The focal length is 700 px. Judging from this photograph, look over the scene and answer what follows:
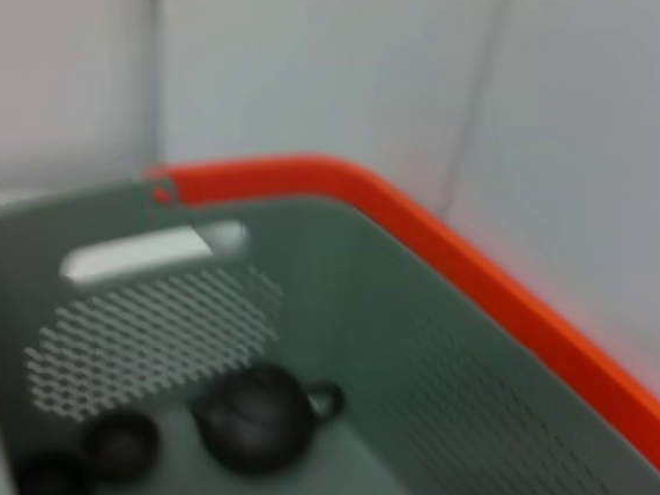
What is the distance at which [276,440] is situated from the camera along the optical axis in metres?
0.452

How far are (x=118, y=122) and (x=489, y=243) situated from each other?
0.465 metres

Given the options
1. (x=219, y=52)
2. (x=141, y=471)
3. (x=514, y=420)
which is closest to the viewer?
(x=514, y=420)

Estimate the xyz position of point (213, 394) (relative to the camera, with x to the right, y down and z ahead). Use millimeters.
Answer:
(-78, 99, 467)

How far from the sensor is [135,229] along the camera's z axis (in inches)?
15.74

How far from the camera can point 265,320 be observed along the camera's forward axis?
49.7 centimetres

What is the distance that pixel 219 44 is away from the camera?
583 mm

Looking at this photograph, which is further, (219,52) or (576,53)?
(219,52)

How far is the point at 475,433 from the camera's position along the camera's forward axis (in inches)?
16.22

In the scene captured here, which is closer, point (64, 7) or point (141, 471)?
point (141, 471)

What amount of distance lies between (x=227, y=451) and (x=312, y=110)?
24.0cm

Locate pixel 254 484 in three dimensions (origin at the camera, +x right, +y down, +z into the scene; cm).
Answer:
(-5.0, 15.8, 46.6)

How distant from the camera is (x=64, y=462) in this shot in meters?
0.435

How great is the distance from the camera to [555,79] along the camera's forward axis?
335 millimetres

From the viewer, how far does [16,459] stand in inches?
16.77

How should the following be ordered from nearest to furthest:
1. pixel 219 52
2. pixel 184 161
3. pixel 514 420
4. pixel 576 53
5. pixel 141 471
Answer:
pixel 576 53, pixel 514 420, pixel 141 471, pixel 219 52, pixel 184 161

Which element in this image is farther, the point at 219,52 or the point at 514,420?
the point at 219,52

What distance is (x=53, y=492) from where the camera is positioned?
42.1cm

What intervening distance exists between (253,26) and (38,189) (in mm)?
316

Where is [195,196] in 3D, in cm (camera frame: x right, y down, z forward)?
(-7.9, -3.0, 41.0)

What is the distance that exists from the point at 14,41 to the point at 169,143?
0.168m

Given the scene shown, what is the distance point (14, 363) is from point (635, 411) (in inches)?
12.83

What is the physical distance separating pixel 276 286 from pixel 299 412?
0.086m
